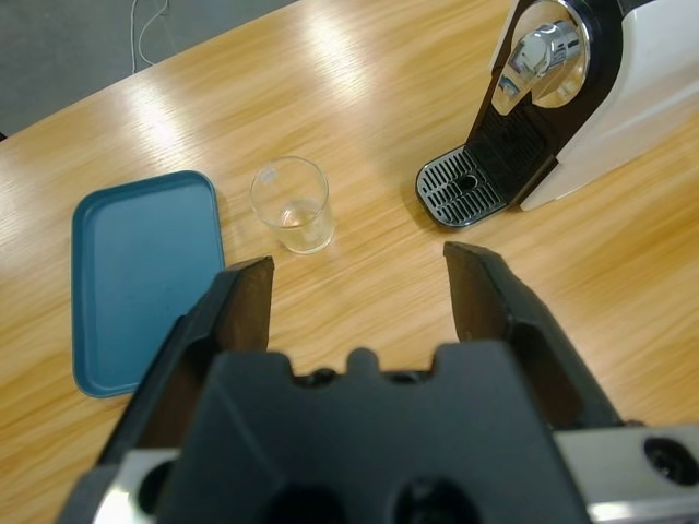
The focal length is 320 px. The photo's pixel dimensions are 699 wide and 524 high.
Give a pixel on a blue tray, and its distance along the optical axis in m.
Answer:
(143, 278), 0.369 m

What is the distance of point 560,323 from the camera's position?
33.3 centimetres

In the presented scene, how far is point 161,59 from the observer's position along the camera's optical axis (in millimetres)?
1419

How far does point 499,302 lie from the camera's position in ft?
0.27

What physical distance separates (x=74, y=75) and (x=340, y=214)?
1.87 m

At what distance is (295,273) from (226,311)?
28.0 centimetres

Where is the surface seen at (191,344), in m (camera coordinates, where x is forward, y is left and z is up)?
(0.074, 0.038, -0.014)

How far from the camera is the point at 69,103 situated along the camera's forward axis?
55.02 inches

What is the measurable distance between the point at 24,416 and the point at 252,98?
1.478 feet

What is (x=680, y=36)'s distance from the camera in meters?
0.16

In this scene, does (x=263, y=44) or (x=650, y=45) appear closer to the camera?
(x=650, y=45)

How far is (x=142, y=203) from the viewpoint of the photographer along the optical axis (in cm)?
39.1

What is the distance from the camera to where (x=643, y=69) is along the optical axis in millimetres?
168

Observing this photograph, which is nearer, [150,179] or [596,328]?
[596,328]

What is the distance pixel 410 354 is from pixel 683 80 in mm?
293

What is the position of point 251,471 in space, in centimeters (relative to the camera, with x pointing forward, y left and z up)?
(4.3, 1.4, -2.5)

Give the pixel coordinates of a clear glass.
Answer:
(292,206)

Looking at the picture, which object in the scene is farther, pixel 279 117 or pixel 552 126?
pixel 279 117

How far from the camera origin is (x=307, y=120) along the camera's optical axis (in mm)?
406
